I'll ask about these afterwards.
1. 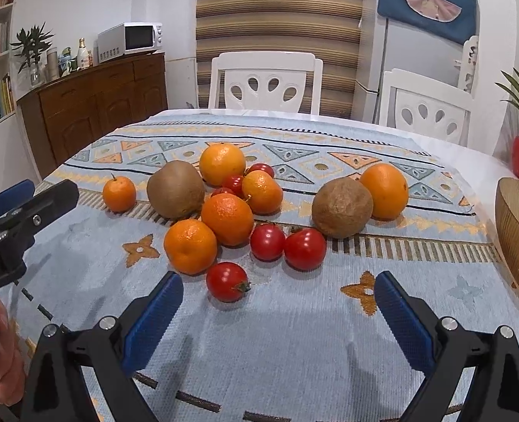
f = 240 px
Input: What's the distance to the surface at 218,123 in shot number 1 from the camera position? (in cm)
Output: About 45.6 cm
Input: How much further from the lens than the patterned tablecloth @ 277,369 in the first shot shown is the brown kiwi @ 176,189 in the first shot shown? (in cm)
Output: About 9.4 cm
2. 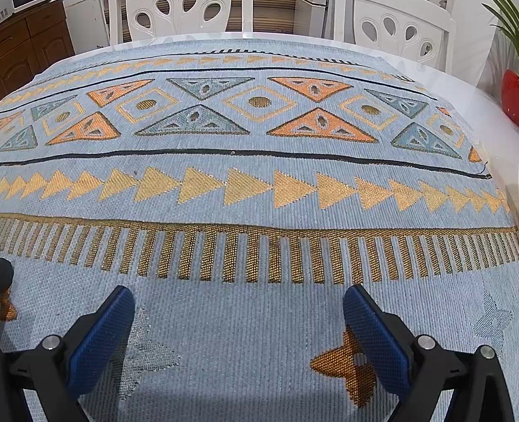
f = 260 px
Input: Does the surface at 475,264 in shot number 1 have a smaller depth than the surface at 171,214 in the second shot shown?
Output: No
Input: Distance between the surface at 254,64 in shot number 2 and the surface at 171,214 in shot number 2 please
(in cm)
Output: About 20.3 cm
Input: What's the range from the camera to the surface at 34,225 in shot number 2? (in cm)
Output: About 12.2 cm
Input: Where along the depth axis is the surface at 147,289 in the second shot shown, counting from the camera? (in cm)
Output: About 10.8 cm
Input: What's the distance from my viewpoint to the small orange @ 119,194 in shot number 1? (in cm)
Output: About 23.1 cm
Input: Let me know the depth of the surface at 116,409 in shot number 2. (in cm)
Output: About 7.2 cm
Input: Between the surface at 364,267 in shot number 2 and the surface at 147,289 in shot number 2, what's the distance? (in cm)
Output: About 10.7 cm
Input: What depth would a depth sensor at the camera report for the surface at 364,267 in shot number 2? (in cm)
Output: About 12.1 cm
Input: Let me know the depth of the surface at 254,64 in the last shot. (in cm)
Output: About 24.9 cm
